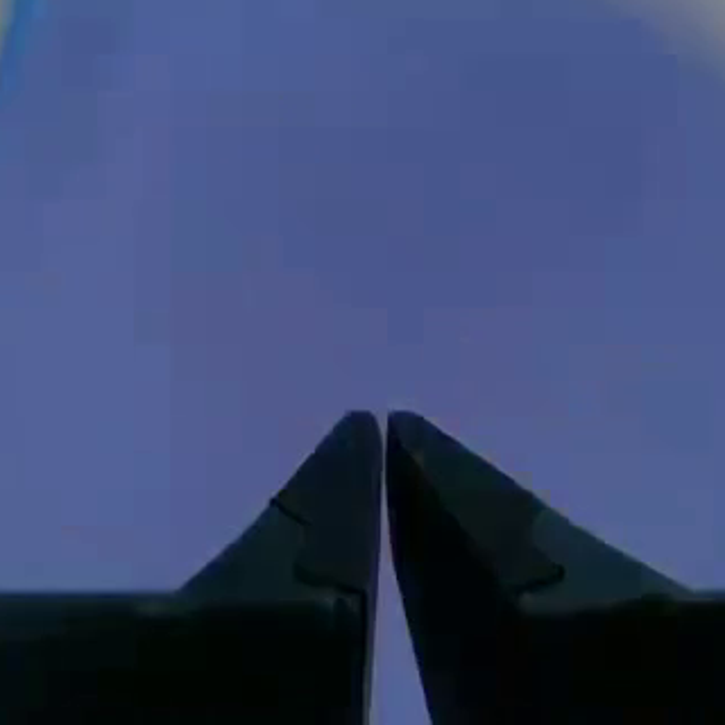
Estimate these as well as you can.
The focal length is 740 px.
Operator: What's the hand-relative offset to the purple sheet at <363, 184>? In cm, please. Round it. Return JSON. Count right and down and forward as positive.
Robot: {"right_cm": 0, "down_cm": -3, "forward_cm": 5}
